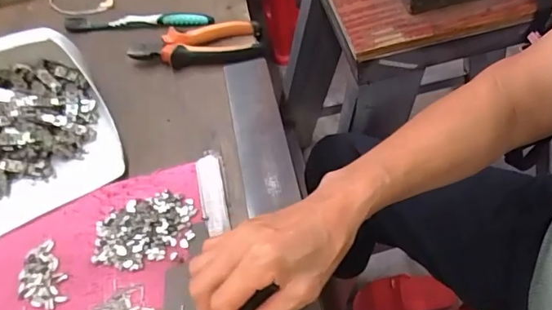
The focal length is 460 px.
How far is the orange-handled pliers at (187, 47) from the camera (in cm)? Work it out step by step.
Edges: (126, 54), (260, 37)
True size across the view ≈ 15.9 cm
Apparent size = √((260 - 126)² + (54 - 37)²) = 135 px
Depth = focal length · true size / apparent size = 460 · 15.9 / 135 = 54.2 cm
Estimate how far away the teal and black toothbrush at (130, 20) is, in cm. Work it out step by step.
Edges: (64, 25), (213, 19)
True size across the view ≈ 19.0 cm
Apparent size = √((213 - 64)² + (25 - 19)²) = 149 px
Depth = focal length · true size / apparent size = 460 · 19.0 / 149 = 58.7 cm
